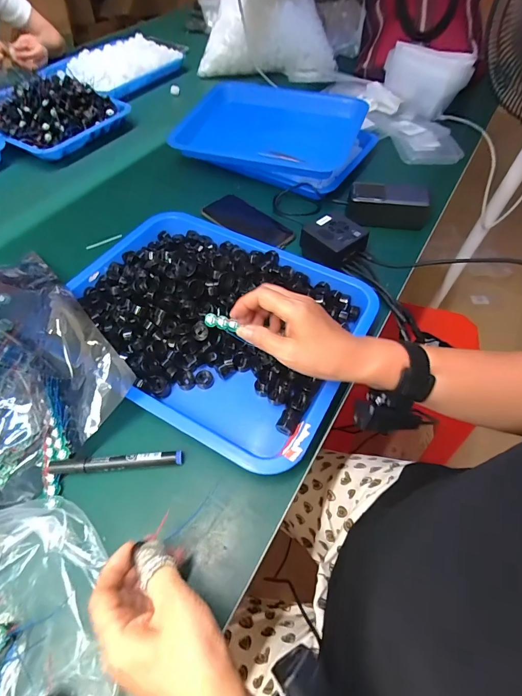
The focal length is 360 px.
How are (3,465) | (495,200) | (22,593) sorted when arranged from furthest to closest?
1. (495,200)
2. (3,465)
3. (22,593)

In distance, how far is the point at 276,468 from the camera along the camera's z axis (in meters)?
0.35

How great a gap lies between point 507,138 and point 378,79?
37.9 cm

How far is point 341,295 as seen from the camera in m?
0.50

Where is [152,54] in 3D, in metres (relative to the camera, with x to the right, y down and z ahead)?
(-0.279, -0.757, 0.915)

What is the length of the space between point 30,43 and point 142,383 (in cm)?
94.9

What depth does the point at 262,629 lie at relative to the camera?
1.596 feet

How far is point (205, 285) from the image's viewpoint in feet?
1.53

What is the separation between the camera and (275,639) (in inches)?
18.46

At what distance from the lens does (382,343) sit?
14.35 inches

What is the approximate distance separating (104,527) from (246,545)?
0.14 metres

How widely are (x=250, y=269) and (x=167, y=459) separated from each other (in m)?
0.27

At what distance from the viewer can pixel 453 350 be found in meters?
0.37

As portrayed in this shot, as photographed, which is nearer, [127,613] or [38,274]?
[127,613]

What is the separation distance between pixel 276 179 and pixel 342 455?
0.50m

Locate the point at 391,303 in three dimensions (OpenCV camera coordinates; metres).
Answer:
(0.187, -0.064, 0.510)

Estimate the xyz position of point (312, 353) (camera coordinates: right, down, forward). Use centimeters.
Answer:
(4.9, 0.5, 33.6)

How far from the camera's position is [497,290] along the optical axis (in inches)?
57.03

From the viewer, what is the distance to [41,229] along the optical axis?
66.1 centimetres

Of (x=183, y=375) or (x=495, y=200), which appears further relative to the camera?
(x=495, y=200)

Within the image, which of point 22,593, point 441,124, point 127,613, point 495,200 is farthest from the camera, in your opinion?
point 495,200
